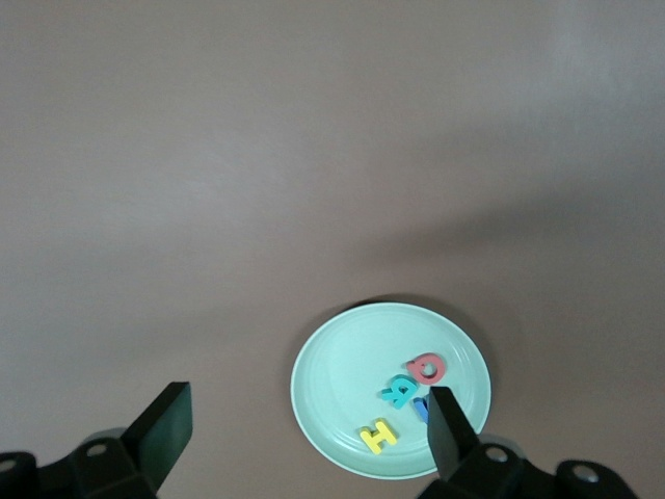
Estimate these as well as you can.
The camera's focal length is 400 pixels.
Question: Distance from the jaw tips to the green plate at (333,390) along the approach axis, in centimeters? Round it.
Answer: 26

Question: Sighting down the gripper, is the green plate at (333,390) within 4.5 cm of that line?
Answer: no

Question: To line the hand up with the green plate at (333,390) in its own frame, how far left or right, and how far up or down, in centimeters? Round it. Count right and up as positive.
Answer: [1, -11]

